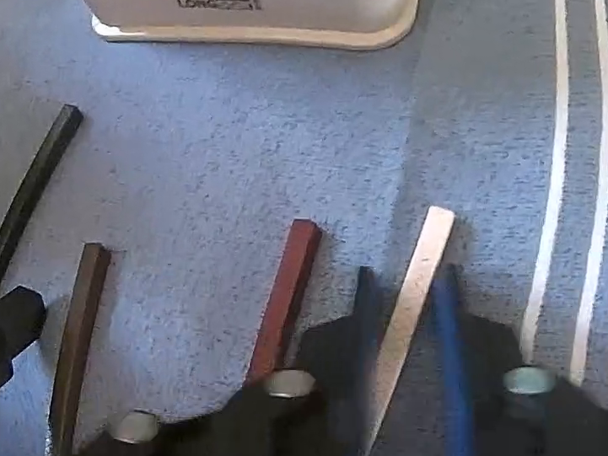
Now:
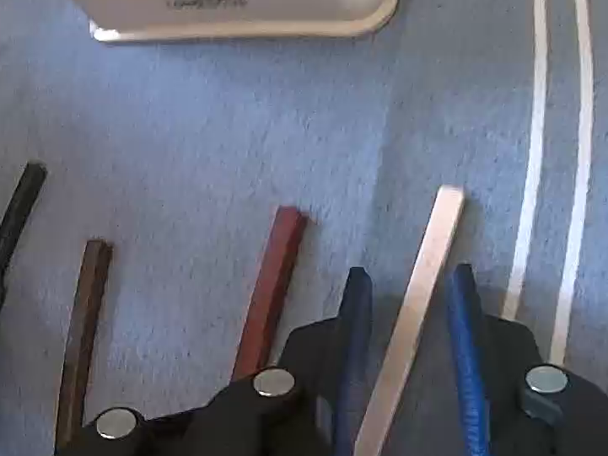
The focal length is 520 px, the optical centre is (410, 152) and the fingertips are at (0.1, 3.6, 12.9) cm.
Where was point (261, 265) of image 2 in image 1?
[275, 279]
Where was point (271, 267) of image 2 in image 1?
[285, 281]
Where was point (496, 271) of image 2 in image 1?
[515, 293]
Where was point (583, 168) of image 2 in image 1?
[603, 192]
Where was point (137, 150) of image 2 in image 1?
[141, 153]
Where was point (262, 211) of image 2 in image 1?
[275, 223]
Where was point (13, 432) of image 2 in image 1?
out of view
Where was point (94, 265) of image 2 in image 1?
[92, 272]
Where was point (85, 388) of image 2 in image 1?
[79, 395]
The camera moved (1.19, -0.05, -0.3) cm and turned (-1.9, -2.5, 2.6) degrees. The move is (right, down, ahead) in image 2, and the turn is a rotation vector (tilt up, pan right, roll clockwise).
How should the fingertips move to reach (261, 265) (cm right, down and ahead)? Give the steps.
Match in image 1: (275, 279)
Lens distortion: small
Corrected for the turn = (275, 279) rotated by (1.9, 2.5, -2.6) degrees = (305, 265)
Disparity in x = 305 − 261 = 44 px
Pixels from centre = 305 − 410 = -105 px
Depth = (focal length × move right − pixels from centre × move ahead) ÷ disparity = (520 × 1.19 − (-105) × (-0.3)) ÷ 44 = (618.8 − 31.5) ÷ 44 = 587.3 ÷ 44 = 13.3 cm
Right of the camera ≈ -4.0 cm
Down from the camera ≈ 3.1 cm
From the fingertips = (right, down, depth) − fingertips = (-4.0, 3.1, 13.3) − (0.1, 3.6, 12.9) = (-4.1, -0.5, 0.4) cm
Between the fingers? maybe
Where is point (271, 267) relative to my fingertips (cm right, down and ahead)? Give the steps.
Match in image 1: (285, 281)
Lens distortion: small
Corrected for the turn = (285, 281) rotated by (1.9, 2.5, -2.6) degrees = (315, 267)
Disparity in x = 315 − 271 = 44 px
Pixels from centre = 315 − 410 = -95 px
Depth = (focal length × move right − pixels from centre × move ahead) ÷ disparity = (520 × 1.19 − (-95) × (-0.3)) ÷ 44 = (618.8 − 28.5) ÷ 44 = 590.3 ÷ 44 = 13.4 cm
Right of the camera ≈ -3.7 cm
Down from the camera ≈ 3.1 cm
From the fingertips = (right, down, depth) − fingertips = (-3.7, 3.1, 13.4) − (0.1, 3.6, 12.9) = (-3.8, -0.5, 0.5) cm
Between the fingers? maybe
